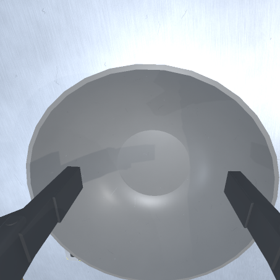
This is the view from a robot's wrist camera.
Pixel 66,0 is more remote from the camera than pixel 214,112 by 2.5 centimeters.
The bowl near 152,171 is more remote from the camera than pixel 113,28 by 3.3 centimeters.
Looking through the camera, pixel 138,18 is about 16.2 centimeters away.
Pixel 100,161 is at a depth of 19.8 centimeters.
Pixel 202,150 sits 18.0 centimeters from the camera.
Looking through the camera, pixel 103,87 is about 13.3 centimeters away.
